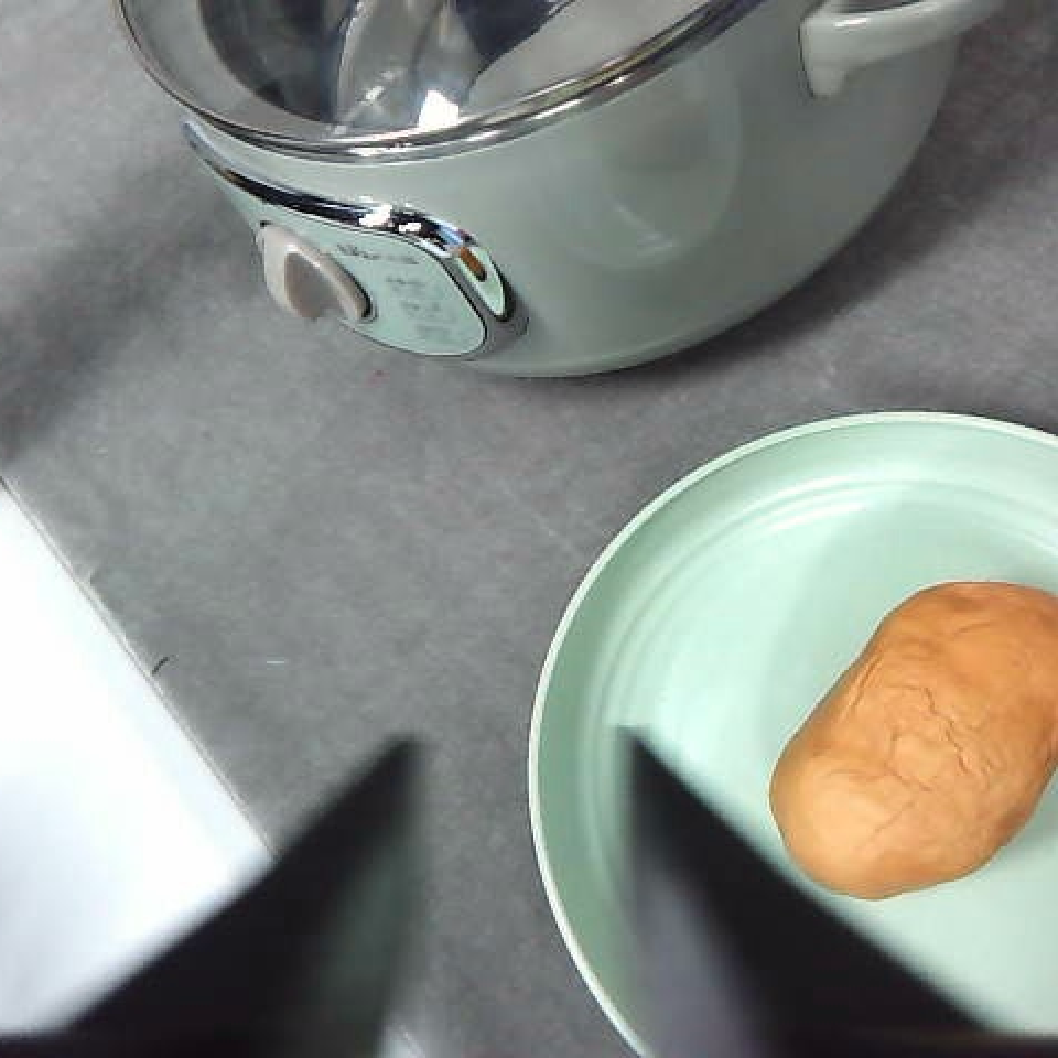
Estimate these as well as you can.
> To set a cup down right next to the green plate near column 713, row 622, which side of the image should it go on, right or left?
Right
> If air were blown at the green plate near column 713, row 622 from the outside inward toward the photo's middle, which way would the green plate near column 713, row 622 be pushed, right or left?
Left
